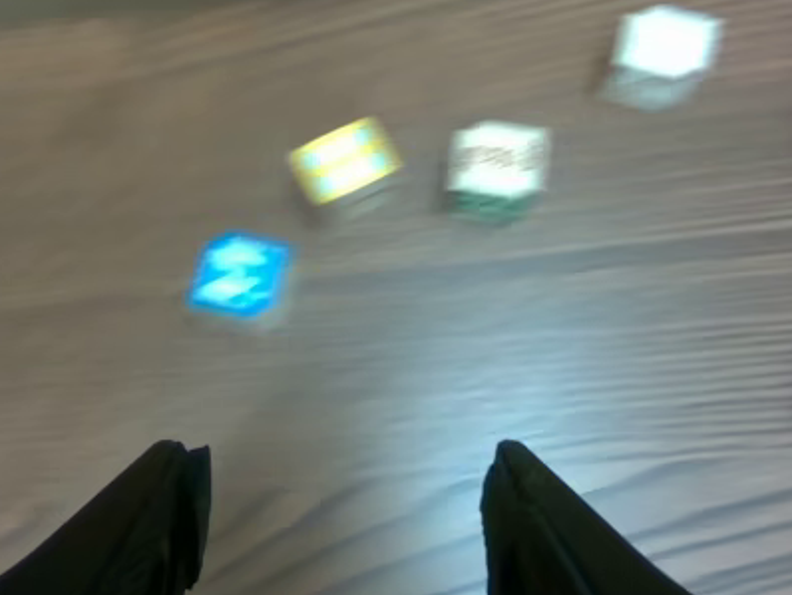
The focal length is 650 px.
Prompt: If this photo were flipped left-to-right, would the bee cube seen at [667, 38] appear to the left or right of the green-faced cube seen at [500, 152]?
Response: Left

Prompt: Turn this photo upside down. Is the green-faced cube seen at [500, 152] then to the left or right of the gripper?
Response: Left

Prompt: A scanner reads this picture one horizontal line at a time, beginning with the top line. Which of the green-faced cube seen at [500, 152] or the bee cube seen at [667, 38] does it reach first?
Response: The bee cube

